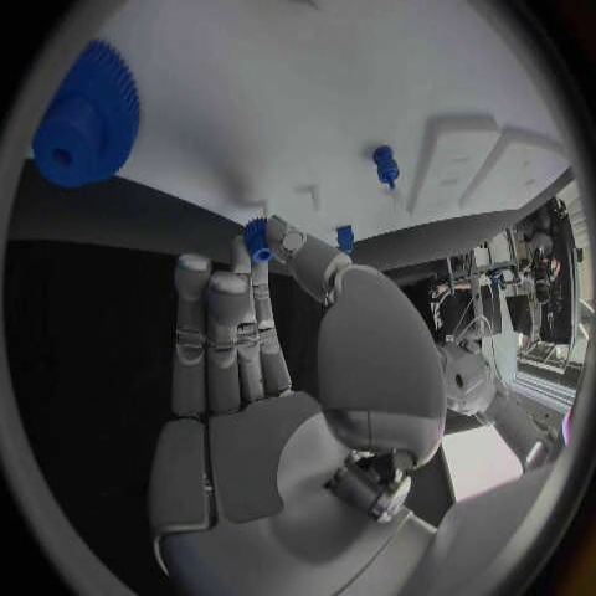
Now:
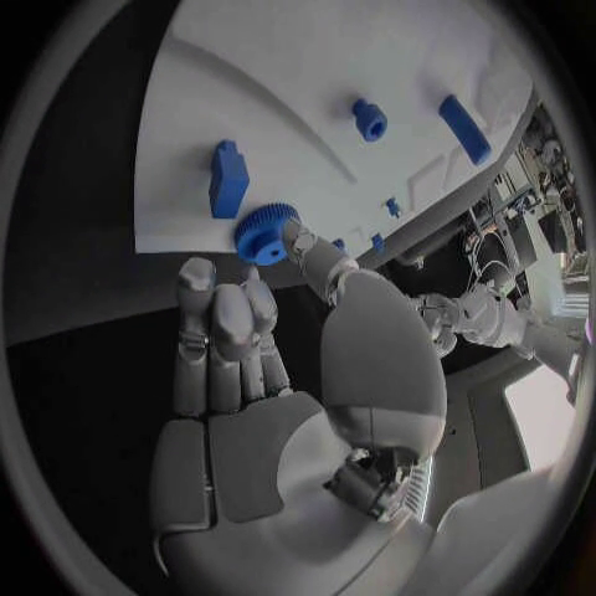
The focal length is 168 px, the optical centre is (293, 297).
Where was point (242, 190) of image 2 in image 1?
moved
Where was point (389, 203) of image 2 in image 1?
[381, 152]
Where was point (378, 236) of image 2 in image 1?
[347, 228]
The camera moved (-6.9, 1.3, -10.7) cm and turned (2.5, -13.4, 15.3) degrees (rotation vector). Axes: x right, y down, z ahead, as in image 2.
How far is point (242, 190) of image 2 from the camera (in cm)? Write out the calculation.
Same point in image 1: it moved, so can't triangulate
Depth by eye ≈ 6.5 cm
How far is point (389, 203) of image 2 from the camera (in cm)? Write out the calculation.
Same point in image 1: (381, 152)
Lens distortion: too large to triangulate
Depth by eye ≈ 17.8 cm
